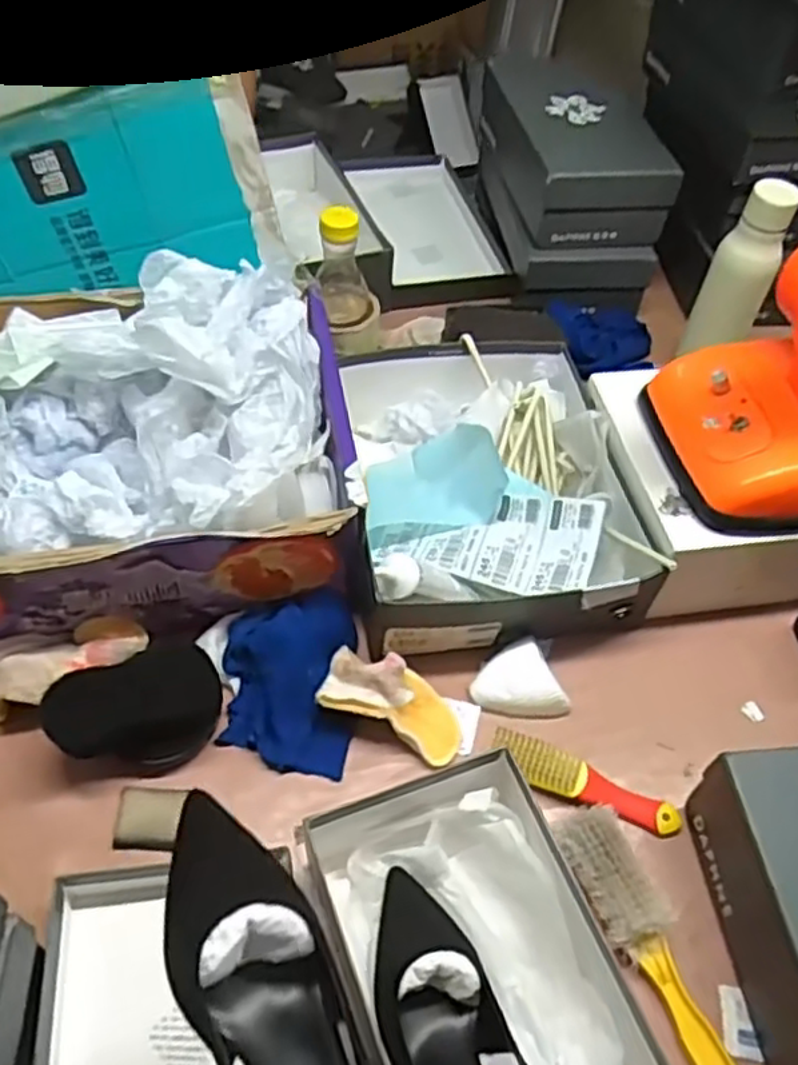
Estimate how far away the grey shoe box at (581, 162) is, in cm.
102.0
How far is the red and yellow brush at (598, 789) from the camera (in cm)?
66.4
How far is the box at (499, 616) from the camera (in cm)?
80.5
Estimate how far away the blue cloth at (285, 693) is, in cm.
69.5
